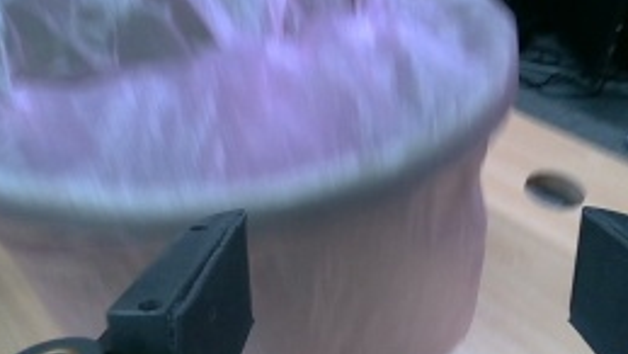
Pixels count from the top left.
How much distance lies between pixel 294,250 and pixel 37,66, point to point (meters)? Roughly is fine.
It comes to 0.14 meters.
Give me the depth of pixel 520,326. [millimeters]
It's roughly 321 millimeters from the lens.
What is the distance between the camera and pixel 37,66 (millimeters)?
Approximately 227 millimeters.
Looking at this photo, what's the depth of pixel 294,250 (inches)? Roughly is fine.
6 inches.
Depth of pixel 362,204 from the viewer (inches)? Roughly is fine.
6 inches or so.
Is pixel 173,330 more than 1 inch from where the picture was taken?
yes
